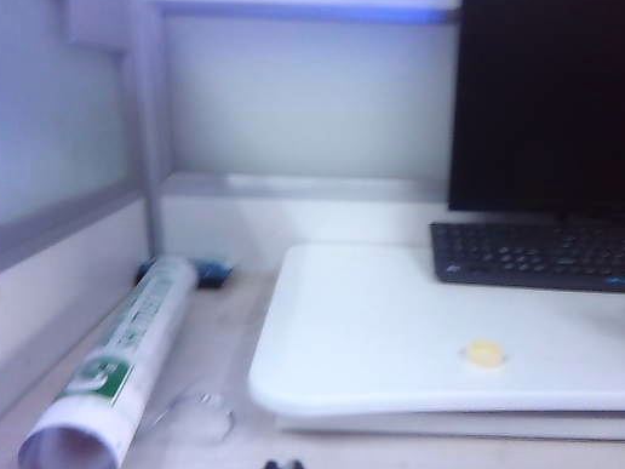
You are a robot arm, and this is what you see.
Question: So how far away from us is the rolled tube at (114, 383) in this picture? A rough figure will do. Tell me briefly.
Answer: Roughly 45 cm.

Question: The surface at (451, 56) is how far from the camera? A rough figure will do. Tell me briefly.
Answer: Roughly 85 cm.

Question: farther from camera: the surface at (343, 444) than the surface at (305, 144)? (yes/no)
Answer: no

Question: Please tell me the depth of the surface at (290, 398) as seen from the camera. A rough figure will do. Tell me briefly.
Answer: Looks like 45 cm.

